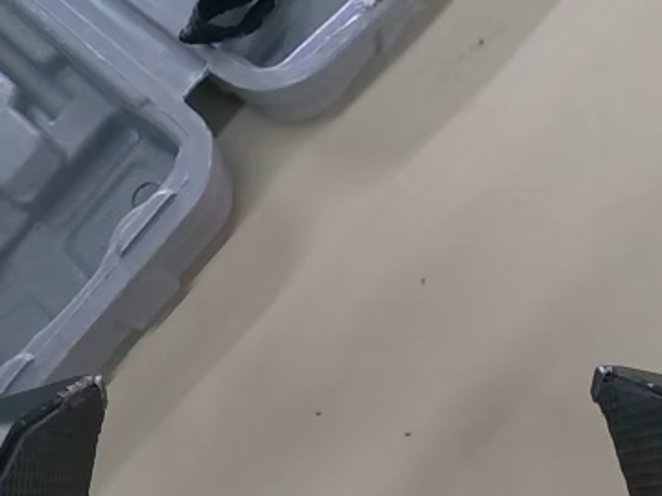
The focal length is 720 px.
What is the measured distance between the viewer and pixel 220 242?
15.0 cm

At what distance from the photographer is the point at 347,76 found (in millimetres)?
146

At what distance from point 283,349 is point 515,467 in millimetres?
48

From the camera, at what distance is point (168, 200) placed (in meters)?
0.133

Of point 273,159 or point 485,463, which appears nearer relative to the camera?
point 485,463

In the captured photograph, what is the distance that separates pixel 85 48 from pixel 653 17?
11.4cm

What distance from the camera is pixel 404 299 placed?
13.9 centimetres

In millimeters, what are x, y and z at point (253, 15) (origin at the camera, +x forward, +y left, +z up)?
(151, 16, 46)

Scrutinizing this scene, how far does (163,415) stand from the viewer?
5.49 inches

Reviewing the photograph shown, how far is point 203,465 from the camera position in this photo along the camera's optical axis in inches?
5.31

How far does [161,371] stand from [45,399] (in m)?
0.060

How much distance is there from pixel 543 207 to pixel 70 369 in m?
0.094

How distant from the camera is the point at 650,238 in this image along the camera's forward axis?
134mm

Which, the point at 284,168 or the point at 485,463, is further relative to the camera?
the point at 284,168

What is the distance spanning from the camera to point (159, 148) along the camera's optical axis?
0.489ft

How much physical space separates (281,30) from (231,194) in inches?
1.40

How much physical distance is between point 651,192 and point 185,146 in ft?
0.280

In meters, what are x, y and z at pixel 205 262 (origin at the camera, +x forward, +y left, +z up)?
(0.149, 0.026, -0.003)

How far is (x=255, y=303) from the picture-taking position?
144 mm

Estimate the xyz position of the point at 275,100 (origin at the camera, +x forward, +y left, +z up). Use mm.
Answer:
(145, 11, 28)

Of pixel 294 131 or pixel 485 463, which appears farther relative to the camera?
pixel 294 131
